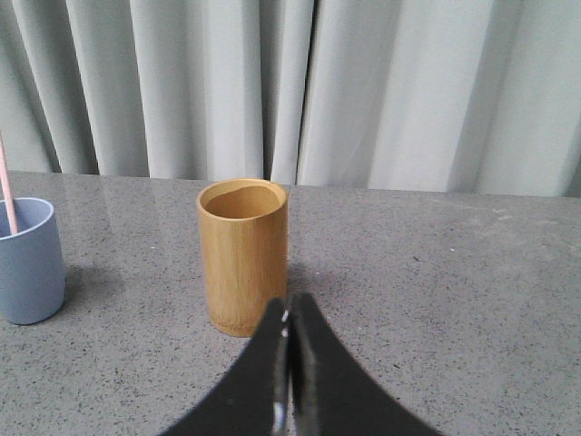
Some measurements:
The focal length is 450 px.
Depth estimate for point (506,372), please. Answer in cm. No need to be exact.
Somewhere near 39 centimeters.
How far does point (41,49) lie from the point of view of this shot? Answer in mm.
655 millimeters from the camera.
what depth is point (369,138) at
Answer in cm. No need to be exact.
About 71 centimeters from the camera.
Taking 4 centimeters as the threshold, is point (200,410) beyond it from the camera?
yep
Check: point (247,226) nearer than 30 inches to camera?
yep
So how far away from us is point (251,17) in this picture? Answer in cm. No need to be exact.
It's 62 centimeters away.
